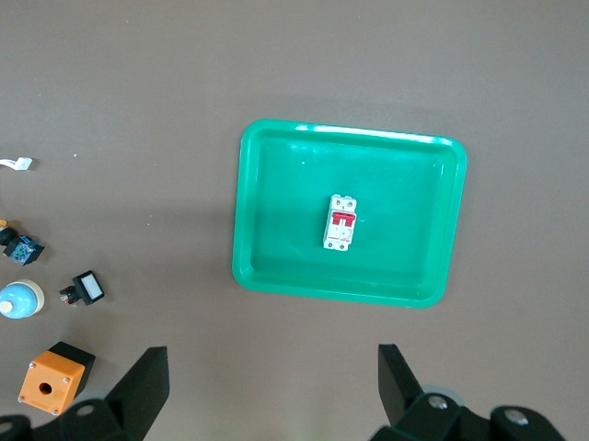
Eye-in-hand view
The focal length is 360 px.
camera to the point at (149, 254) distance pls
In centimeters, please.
approximately 58.5 centimeters
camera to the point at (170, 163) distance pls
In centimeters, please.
approximately 55.9 centimeters
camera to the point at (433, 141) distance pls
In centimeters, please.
approximately 51.5 centimeters
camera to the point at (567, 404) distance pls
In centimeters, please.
approximately 59.4 centimeters
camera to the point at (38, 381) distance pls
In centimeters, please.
approximately 56.1 centimeters
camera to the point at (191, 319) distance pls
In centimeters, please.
approximately 60.0 centimeters
